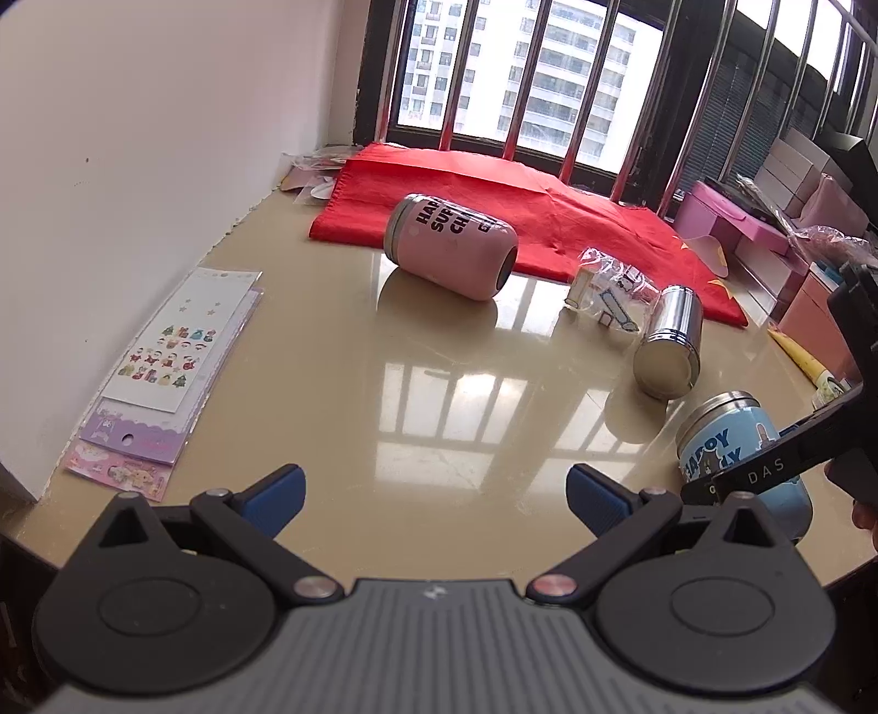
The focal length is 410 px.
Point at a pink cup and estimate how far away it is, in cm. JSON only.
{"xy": [450, 247], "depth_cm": 34.7}
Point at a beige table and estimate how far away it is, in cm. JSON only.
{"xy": [384, 385], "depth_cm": 29.3}
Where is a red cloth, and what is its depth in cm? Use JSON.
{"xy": [494, 193], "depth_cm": 54.8}
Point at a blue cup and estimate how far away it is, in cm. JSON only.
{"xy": [736, 445], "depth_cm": 20.8}
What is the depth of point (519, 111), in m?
0.663
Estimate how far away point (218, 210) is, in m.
0.394
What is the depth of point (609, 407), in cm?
31.6
